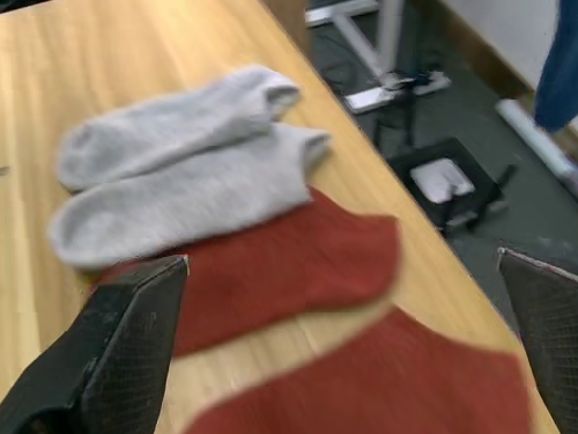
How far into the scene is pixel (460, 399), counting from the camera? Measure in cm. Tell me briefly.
Pixel (460, 399) lies at roughly 23.1 centimetres from the camera.

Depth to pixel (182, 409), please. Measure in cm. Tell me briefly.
The estimated depth of pixel (182, 409) from the camera is 23.9 centimetres.

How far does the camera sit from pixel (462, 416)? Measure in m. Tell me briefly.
The distance between the lens and pixel (462, 416) is 0.227 metres.

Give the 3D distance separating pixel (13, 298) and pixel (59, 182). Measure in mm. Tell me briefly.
Measured in 3D, the distance from pixel (13, 298) to pixel (59, 182) is 90 millimetres.

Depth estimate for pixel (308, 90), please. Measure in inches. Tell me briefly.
Pixel (308, 90) has a depth from the camera of 14.2 inches.

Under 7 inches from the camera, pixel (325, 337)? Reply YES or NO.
NO.

